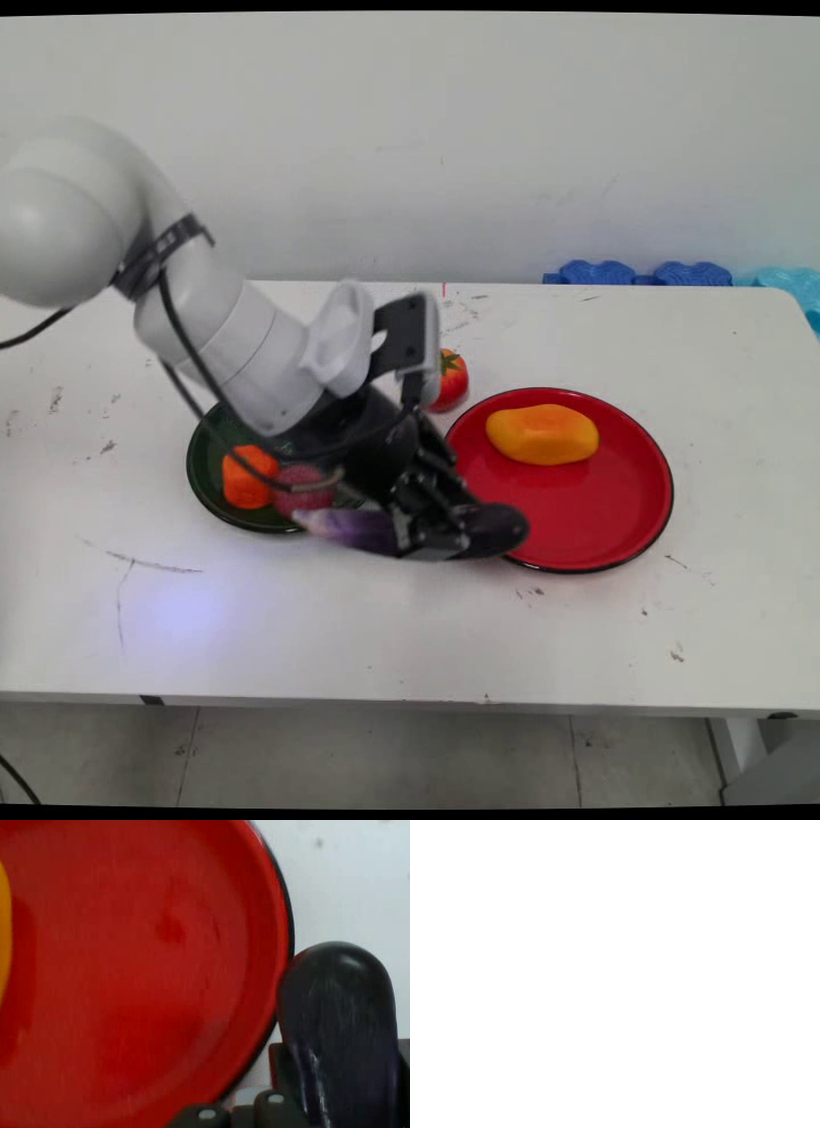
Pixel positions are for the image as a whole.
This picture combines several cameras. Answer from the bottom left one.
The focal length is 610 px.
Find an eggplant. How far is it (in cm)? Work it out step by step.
Location: (341, 1047)
Opposite edges: (293, 1063), (399, 1052)
Size in the image = √((399 - 293)² + (1063 - 1052)²) = 107 px
Real size ≈ 3.2 cm
Distance from the camera = focal length × real size / size in the image = 610 × 3.2 / 107 = 18.2 cm
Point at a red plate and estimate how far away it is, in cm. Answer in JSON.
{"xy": [125, 965], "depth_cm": 32.4}
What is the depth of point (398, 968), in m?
0.33
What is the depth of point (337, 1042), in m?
0.18
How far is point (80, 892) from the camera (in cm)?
34.0
